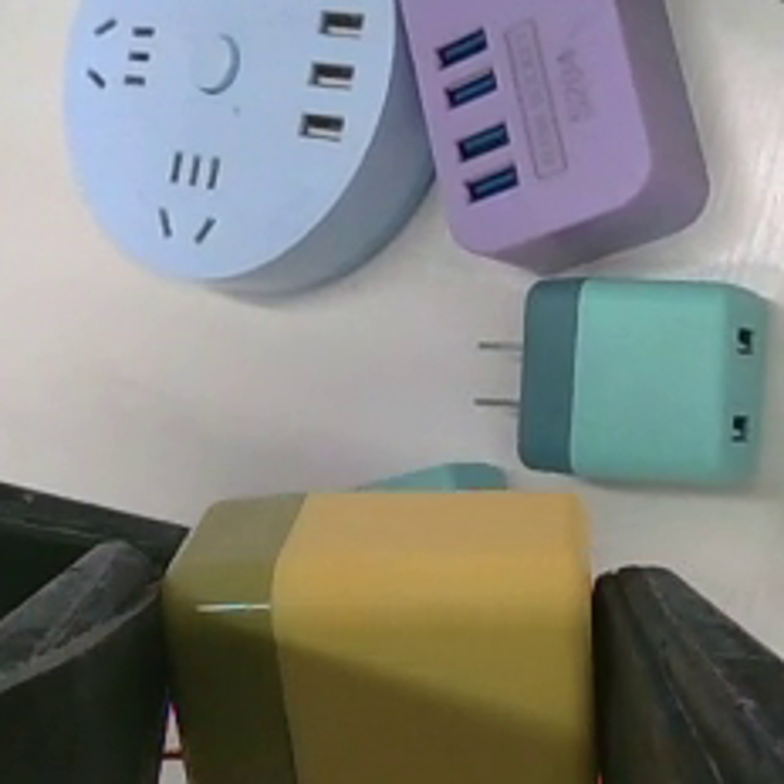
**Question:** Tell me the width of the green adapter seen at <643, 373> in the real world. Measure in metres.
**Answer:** 0.049 m

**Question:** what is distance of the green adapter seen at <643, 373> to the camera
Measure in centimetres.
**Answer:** 26.8 cm

